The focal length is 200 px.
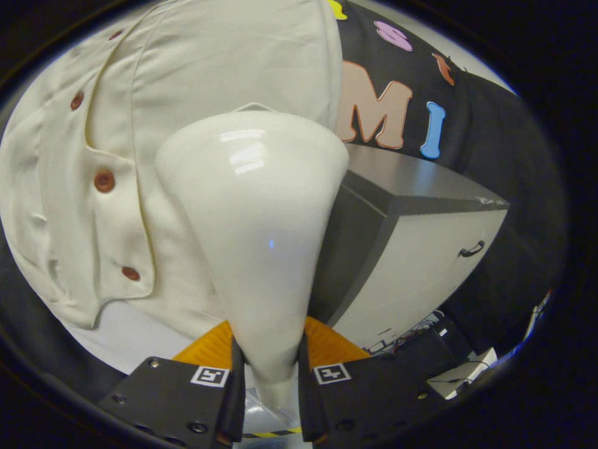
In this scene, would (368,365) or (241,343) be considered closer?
(368,365)

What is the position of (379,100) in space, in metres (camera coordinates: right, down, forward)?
(0.260, -0.429, 0.470)

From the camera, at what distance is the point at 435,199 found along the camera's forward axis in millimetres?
139

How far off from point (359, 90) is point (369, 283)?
22.41 inches

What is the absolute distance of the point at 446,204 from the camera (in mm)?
149

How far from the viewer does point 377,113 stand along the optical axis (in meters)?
0.499

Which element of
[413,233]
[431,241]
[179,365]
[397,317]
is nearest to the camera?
[179,365]

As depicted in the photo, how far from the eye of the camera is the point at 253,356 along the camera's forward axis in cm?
9.1

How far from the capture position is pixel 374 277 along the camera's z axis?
0.162 meters

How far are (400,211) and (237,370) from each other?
14.1 cm

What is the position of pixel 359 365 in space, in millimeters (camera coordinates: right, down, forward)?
(29, 70, 66)

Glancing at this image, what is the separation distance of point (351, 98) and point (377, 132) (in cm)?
15.4

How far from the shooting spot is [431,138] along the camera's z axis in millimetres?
633

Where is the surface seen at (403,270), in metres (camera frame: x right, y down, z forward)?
(0.105, 0.051, 0.180)

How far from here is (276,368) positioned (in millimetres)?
92

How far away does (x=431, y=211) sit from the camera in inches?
5.57

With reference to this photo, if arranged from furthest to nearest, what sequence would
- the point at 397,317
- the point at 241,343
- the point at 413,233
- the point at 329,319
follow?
the point at 397,317
the point at 329,319
the point at 413,233
the point at 241,343

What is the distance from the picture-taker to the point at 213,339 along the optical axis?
9.3cm

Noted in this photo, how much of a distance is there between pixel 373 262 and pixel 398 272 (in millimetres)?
53

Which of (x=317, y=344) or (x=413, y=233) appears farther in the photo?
(x=413, y=233)

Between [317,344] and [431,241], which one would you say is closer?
[317,344]

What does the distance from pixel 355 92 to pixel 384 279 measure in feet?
1.797

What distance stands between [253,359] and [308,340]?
0.035m
